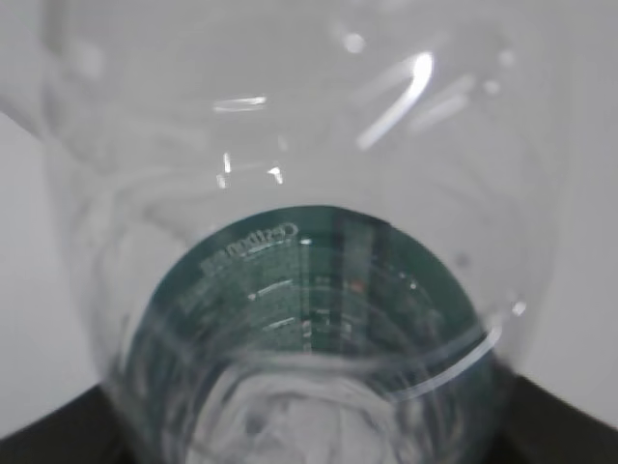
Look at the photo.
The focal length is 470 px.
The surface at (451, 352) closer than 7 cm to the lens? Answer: no
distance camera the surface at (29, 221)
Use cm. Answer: 41.2 cm
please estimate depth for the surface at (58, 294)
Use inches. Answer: 14.3 in
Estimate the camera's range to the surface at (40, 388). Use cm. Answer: 29.8 cm
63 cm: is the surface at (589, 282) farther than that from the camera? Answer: no
